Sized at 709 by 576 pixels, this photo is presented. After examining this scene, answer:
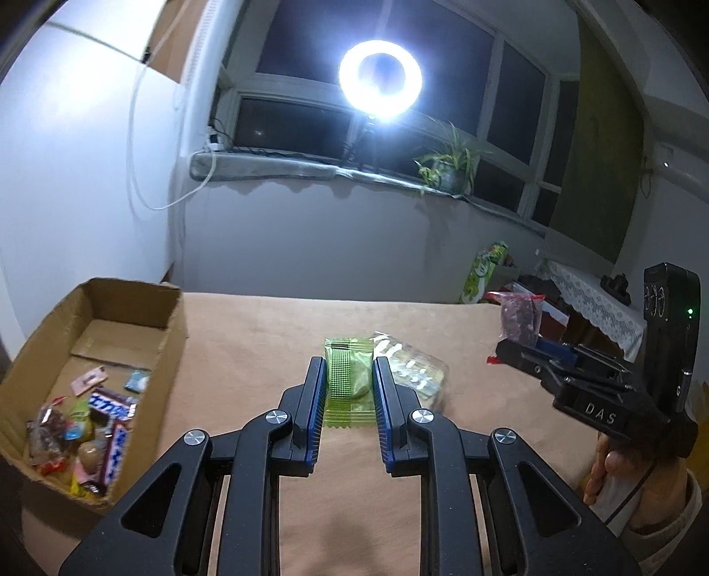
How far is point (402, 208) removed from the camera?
0.843 meters

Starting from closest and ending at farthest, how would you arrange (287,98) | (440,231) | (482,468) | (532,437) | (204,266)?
(482,468), (532,437), (204,266), (440,231), (287,98)

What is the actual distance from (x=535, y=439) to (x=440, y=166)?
0.793m

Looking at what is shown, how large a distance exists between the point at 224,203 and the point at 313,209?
0.852 feet

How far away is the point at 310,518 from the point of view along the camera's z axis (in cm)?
15.3

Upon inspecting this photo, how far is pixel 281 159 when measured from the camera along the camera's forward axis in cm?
67.1

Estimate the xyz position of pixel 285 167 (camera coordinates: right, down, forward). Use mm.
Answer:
(-177, -353, 680)

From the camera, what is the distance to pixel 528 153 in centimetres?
164.5

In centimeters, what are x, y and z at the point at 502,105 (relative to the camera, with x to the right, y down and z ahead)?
(111.6, -138.3, 139.8)

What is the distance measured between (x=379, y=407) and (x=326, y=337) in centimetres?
27.3

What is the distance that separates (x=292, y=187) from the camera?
71.8 centimetres

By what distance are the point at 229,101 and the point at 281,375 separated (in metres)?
1.417

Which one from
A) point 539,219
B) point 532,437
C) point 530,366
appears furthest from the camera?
point 539,219

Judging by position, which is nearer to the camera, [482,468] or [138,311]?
[482,468]

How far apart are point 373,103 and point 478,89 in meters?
1.310

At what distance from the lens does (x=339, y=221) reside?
805mm

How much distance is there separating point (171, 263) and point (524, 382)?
90.6 cm

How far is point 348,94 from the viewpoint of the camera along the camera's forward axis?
693mm

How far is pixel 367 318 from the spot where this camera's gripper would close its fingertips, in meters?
0.293

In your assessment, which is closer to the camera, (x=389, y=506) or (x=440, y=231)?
(x=389, y=506)

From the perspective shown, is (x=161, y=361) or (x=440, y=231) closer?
(x=161, y=361)

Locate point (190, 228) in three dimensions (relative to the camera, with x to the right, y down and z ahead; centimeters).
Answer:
(-45.9, -19.2, 67.8)

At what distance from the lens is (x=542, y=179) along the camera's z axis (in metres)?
1.713

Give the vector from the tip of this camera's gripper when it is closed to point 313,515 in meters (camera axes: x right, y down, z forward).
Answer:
(-0.027, 0.132, 0.025)

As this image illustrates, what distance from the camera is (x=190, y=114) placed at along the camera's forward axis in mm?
549

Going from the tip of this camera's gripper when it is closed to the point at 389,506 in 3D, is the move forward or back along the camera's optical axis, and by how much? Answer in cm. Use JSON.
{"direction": "forward", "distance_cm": 4.1}

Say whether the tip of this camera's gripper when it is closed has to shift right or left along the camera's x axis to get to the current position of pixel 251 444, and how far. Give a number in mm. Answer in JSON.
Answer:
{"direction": "left", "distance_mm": 27}
